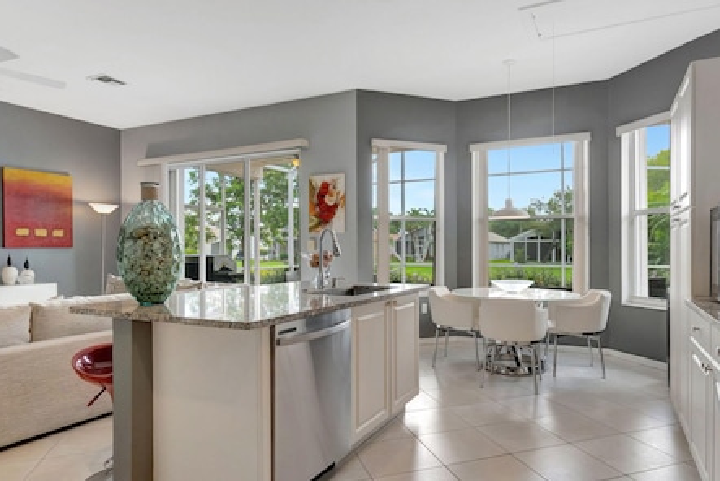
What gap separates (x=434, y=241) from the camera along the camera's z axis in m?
5.56

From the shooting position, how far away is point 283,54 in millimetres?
4386

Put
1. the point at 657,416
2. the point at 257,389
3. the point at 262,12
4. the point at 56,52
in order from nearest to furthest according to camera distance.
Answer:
the point at 257,389
the point at 657,416
the point at 262,12
the point at 56,52

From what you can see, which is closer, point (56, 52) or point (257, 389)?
point (257, 389)

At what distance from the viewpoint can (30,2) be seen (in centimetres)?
354

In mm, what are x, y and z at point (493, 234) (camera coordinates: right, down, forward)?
(1617, -62, 5457)

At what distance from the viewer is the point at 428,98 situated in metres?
5.55

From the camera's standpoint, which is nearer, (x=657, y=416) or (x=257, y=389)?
(x=257, y=389)

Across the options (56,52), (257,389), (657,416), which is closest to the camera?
(257,389)

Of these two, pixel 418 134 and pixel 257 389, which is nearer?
pixel 257 389

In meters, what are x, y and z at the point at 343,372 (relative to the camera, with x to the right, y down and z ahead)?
(-0.08, 0.70, 2.42)

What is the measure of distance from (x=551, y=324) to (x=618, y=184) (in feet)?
5.56

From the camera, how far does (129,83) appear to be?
521 centimetres

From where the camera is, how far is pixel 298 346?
2086mm

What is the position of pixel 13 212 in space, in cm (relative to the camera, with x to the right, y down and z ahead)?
(-416, -33, 602)

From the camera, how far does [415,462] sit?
8.24 feet

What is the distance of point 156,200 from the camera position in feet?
7.76

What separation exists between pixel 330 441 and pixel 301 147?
392 centimetres

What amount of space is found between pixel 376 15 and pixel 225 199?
3.65 metres

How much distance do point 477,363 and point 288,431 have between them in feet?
8.96

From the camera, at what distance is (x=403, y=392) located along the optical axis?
3094 mm

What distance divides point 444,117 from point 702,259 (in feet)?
11.8

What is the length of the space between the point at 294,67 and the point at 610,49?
2954mm
